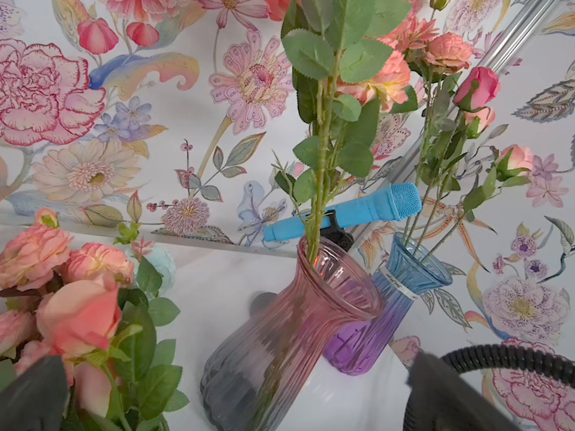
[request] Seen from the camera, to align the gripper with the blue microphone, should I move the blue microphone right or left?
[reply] Left
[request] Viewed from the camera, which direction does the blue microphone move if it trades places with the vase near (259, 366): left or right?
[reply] Left
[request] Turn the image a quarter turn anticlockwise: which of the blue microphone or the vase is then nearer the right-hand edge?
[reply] The vase
